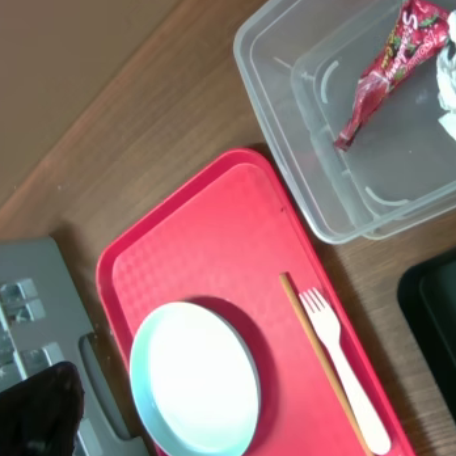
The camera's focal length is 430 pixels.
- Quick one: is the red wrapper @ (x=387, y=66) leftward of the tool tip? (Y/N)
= N
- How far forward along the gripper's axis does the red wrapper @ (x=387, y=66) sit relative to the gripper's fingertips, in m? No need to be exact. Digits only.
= 0.31
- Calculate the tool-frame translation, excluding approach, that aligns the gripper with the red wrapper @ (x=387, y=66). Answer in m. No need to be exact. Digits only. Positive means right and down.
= [0.08, -0.05]
